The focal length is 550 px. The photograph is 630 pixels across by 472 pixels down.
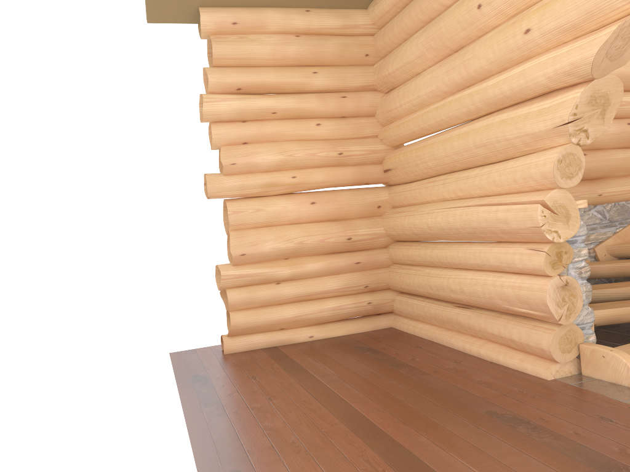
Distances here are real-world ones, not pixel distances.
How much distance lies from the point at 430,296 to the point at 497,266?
4.85 ft

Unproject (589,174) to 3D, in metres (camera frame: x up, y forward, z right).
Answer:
(0.72, 6.32, 3.18)

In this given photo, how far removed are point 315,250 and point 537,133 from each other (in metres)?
3.36

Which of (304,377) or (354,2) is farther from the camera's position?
(354,2)

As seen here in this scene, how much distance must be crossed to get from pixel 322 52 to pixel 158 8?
212cm

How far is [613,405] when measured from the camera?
3.98 metres

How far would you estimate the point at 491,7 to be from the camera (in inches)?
196

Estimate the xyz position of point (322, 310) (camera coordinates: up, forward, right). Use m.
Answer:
(-0.99, 7.25, 0.10)

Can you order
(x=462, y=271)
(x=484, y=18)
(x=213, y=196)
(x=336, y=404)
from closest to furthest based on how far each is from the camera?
(x=336, y=404), (x=484, y=18), (x=462, y=271), (x=213, y=196)

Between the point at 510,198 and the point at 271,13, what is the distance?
13.0 ft

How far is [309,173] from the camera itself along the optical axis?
23.8 feet

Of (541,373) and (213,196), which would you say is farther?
(213,196)

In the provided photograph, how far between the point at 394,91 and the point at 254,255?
275 centimetres

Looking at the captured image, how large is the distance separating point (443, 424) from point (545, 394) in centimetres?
99

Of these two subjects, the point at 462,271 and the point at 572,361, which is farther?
the point at 462,271

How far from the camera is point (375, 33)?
7.52 metres

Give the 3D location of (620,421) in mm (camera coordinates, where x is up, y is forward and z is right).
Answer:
(-1254, 3676, 2058)

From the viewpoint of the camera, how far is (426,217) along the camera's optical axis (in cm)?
628

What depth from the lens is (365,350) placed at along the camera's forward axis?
20.9 ft

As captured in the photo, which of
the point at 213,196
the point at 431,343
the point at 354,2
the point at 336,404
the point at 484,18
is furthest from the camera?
the point at 354,2

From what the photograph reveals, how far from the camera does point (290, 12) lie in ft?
23.3

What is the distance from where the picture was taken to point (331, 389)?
503cm

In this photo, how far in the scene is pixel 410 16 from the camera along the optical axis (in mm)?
6412
